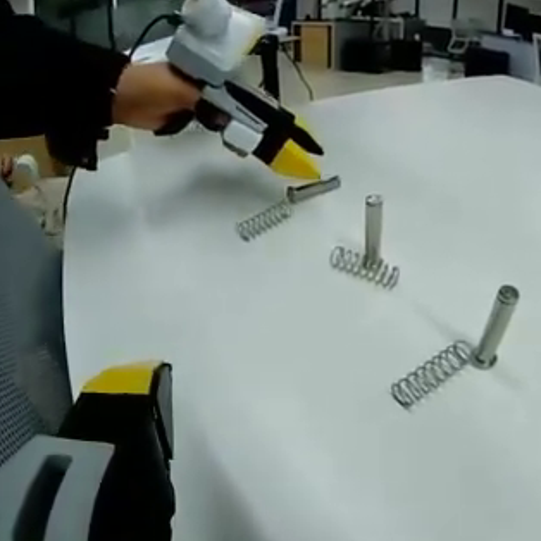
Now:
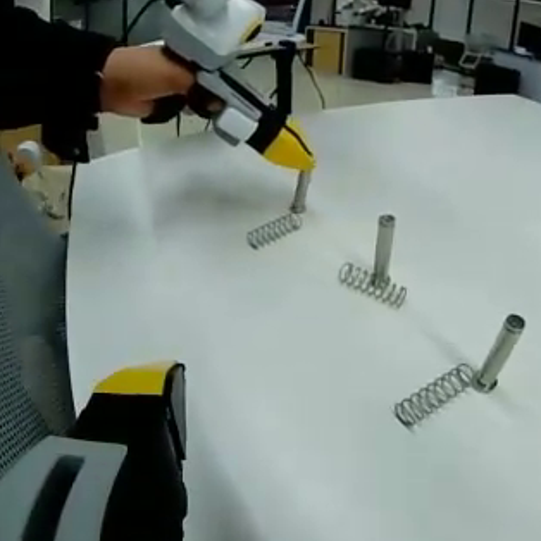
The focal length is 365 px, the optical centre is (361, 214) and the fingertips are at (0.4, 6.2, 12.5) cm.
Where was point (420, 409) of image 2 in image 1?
[417, 388]
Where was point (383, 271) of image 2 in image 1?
[374, 252]
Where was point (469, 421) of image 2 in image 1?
[468, 398]
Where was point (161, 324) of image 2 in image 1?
[157, 323]
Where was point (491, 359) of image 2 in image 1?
[488, 334]
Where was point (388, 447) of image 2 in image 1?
[386, 428]
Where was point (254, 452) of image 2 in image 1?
[249, 443]
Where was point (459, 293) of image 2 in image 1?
[452, 270]
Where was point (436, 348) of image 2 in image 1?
[431, 326]
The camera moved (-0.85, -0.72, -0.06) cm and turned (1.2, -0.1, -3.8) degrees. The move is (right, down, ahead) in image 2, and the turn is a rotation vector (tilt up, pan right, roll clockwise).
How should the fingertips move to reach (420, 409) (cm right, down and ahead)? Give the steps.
In image 1: (417, 388)
Lens distortion: too large to triangulate
Depth by eye ~ 18.7 cm
Right of the camera ~ 3.3 cm
Down from the camera ~ 11.2 cm
Offset = (right, down, depth) - fingertips = (3.3, 11.2, 18.7) - (0.4, 6.2, 12.5) = (2.9, 5.0, 6.2) cm
Would closing now pinch that exact spot? no
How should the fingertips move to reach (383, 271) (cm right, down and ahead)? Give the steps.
In image 1: (374, 252)
Lens distortion: small
Without the rotation = (374, 252) rotated by (-1.2, 0.1, 3.8) degrees = (372, 261)
Shift in x = 372 - 383 = -11 px
Pixels from centre = 372 - 361 = 11 px
Depth = (focal length * move right - pixels from centre * move ahead) / shift = (365 * (-0.85) - 11 * (-0.06)) / (-11) = (-310.25 - (-0.66)) / (-11) = -309.59 / (-11) = 28.1 cm
Right of the camera = (x - centre x) * depth / focal length = (383 - 361) * 28.1 / 365 = 1.7 cm
Down from the camera = (y - centre y) * depth / focal length = (271 - 214) * 28.1 / 365 = 4.4 cm
Offset = (right, down, depth) - fingertips = (1.7, 4.4, 28.1) - (0.4, 6.2, 12.5) = (1.3, -1.8, 15.6) cm
Would closing now pinch that exact spot? no
